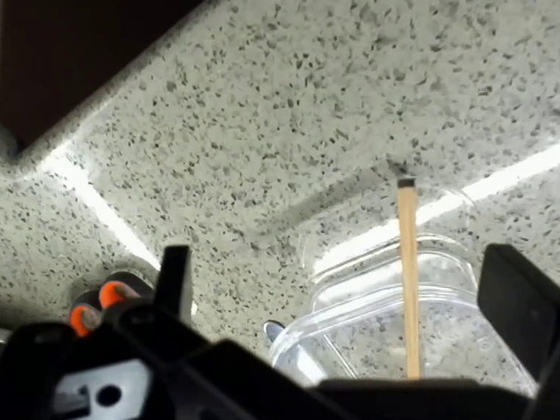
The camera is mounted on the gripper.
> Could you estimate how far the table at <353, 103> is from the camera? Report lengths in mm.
About 267 mm from the camera.
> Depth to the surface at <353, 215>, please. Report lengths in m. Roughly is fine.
Close to 0.30 m.
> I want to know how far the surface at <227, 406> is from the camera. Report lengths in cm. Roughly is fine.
The surface at <227, 406> sits about 8 cm away.
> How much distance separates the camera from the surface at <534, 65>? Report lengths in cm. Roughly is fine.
Depth: 25 cm.
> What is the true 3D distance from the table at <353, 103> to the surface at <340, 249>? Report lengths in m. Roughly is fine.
About 0.09 m.
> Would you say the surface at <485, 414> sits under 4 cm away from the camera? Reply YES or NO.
NO
